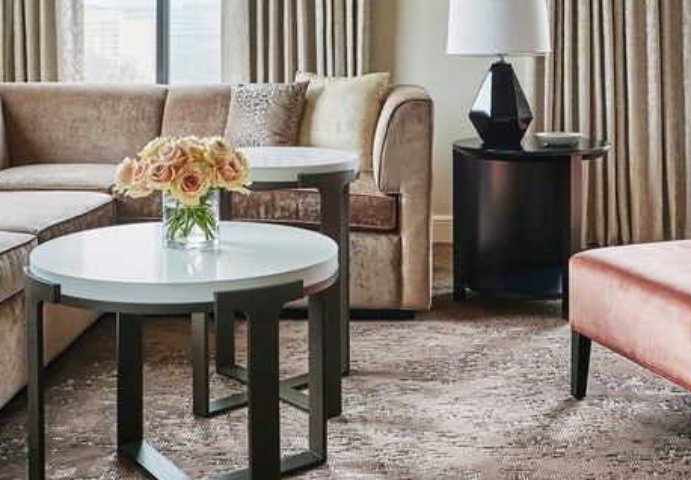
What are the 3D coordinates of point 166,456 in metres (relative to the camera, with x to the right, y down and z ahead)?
(-0.42, 0.51, 2.68)

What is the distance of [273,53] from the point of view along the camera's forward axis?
529cm

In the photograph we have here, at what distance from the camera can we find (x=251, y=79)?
5.32 m

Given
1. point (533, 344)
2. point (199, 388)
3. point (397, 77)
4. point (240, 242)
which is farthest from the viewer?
point (397, 77)

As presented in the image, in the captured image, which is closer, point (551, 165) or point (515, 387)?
point (515, 387)

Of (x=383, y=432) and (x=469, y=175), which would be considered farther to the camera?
(x=469, y=175)

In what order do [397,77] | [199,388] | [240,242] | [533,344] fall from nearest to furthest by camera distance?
[240,242] → [199,388] → [533,344] → [397,77]

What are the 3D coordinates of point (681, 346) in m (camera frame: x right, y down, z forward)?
(0.78, 0.25, 2.50)

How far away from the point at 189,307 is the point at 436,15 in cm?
369

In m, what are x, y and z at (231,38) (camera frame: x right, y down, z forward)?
(-0.56, -1.00, 5.34)

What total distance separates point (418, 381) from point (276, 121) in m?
1.47

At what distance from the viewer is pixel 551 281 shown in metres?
4.17

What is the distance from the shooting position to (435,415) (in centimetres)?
295

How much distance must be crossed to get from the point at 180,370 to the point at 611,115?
9.19 ft

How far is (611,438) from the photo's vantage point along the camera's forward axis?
2.76 m

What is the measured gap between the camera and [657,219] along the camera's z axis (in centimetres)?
535

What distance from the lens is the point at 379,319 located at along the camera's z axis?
159 inches

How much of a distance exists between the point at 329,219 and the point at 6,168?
1.97 metres

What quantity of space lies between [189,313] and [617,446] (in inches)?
48.6

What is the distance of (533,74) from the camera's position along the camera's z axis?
5.27 meters

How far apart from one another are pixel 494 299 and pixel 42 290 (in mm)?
2517

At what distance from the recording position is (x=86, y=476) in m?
2.57

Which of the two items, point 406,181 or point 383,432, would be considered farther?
point 406,181
